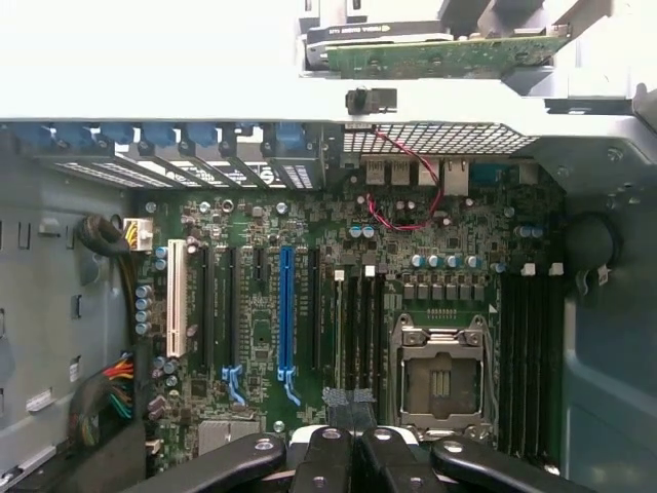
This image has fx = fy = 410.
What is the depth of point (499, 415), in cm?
30.1
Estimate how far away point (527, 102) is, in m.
0.166
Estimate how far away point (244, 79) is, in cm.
15.5
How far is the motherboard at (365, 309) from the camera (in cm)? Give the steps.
Physical size: about 27.5 cm
Edges: (136, 327), (500, 299)
Apparent size = sqrt((500 - 136)^2 + (327 - 299)^2) = 365 px
Distance from the camera = focal length * physical size / apparent size = 410 * 27.5 / 365 = 30.9 cm
